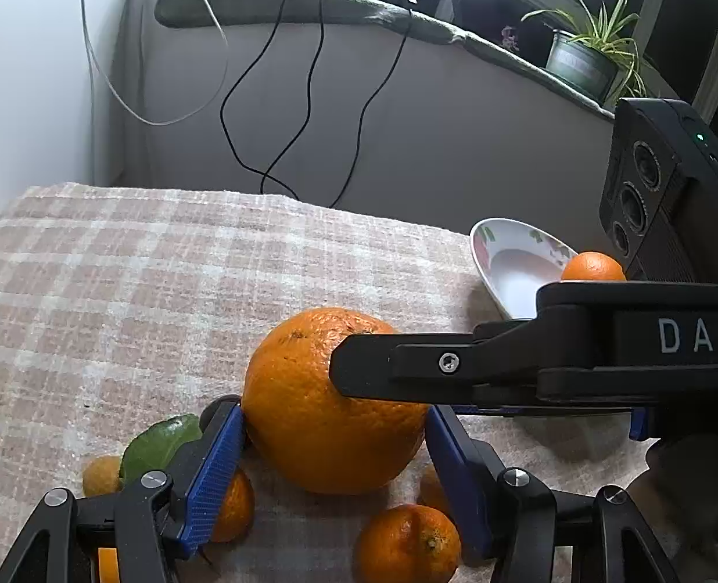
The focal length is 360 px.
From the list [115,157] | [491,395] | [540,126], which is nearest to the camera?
[491,395]

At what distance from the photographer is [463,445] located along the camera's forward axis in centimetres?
8.9

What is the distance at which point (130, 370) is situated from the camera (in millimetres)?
142

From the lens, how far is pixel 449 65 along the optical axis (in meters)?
0.446

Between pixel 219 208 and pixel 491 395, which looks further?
pixel 219 208

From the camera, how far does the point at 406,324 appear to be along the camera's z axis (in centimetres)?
21.7

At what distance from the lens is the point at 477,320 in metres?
0.241

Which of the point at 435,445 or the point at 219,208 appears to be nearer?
the point at 435,445

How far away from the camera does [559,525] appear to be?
60 millimetres

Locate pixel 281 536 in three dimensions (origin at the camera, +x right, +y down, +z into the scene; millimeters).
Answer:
(-29, 95, 113)

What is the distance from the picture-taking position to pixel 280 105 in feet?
1.469

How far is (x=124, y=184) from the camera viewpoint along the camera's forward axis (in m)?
0.495

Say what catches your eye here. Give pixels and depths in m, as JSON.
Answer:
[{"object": "green leaf", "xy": [162, 444], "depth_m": 0.093}, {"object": "large orange", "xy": [319, 406], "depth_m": 0.104}, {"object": "checked cloth", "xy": [157, 279], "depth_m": 0.185}, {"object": "mandarin", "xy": [593, 268], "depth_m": 0.226}, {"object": "floral plate", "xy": [511, 279], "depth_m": 0.277}]

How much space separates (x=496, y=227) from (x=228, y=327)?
0.226m

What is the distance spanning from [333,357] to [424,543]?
0.072 metres

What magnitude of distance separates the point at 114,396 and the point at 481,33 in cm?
139.2

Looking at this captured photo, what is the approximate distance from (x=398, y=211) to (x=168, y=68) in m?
0.451

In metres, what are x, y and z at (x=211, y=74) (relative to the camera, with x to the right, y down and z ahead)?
(-0.199, -0.309, 0.402)
